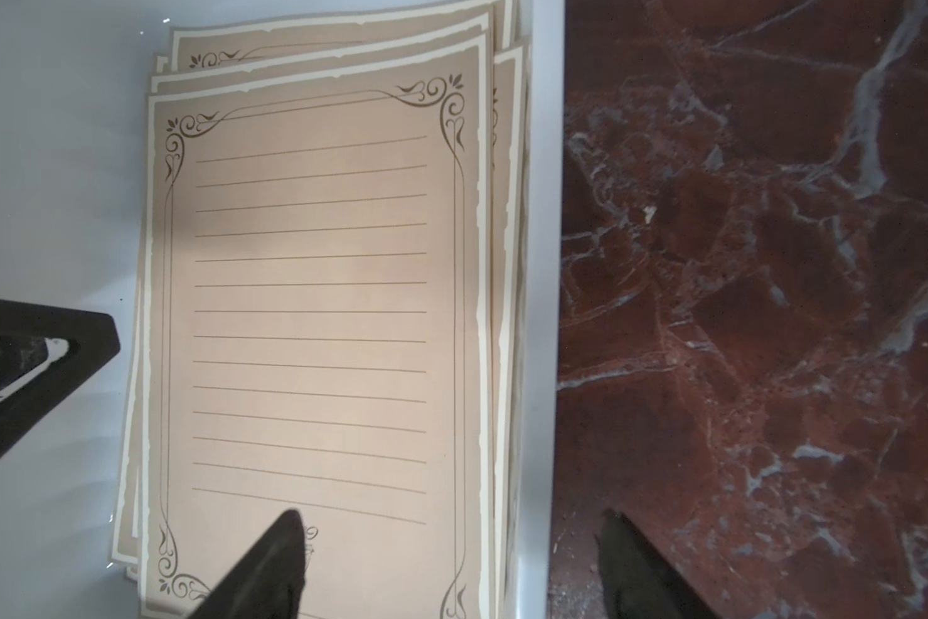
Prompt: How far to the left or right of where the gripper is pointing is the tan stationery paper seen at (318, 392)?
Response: Left 0.062 m

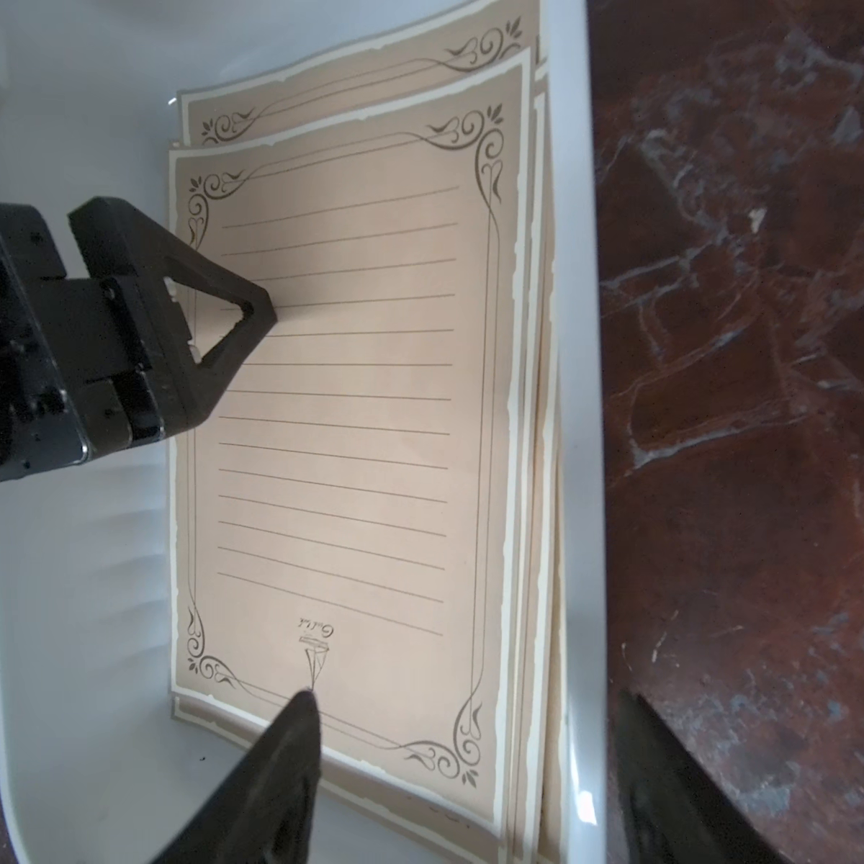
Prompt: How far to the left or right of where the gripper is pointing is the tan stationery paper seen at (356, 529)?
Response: Left 0.046 m

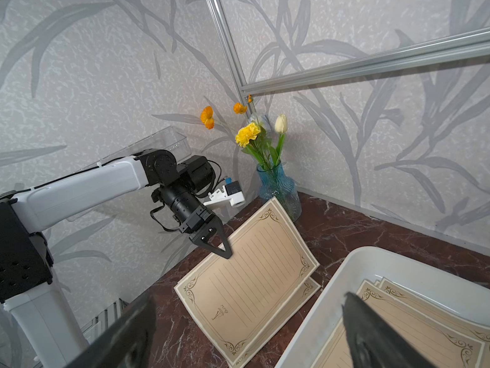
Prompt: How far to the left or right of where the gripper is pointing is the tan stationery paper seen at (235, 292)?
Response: Left 0.030 m

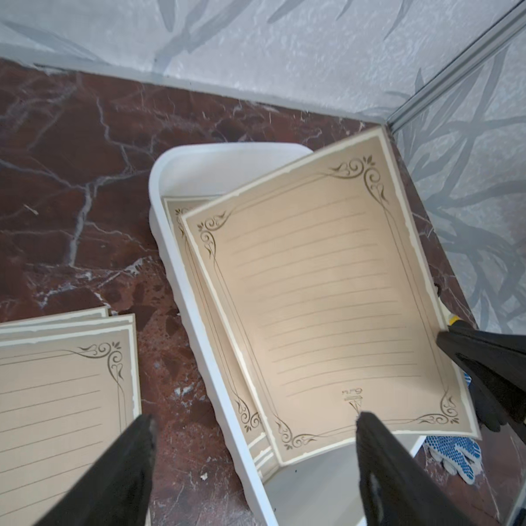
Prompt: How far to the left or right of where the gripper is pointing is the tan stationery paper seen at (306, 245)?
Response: Right 0.040 m

